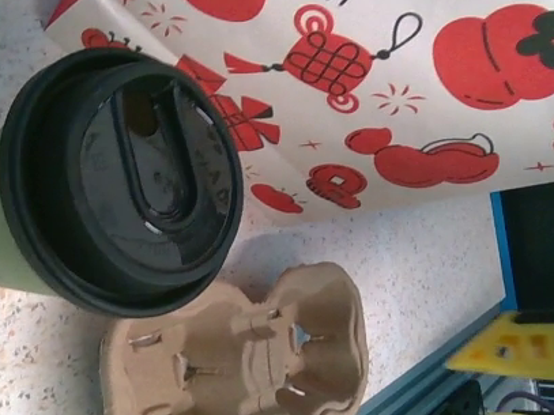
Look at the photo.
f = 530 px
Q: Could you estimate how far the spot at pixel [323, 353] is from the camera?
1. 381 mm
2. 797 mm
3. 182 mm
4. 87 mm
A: 1
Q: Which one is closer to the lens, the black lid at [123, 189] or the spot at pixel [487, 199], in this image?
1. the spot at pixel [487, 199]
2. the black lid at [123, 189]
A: 2
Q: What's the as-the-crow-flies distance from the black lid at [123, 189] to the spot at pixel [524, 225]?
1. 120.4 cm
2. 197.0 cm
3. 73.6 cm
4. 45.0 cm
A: 3
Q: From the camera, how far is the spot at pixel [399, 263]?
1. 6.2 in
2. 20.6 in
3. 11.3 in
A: 2
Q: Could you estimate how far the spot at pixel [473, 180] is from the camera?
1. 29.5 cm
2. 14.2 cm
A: 1
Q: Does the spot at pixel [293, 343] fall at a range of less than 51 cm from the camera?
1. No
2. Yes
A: 2
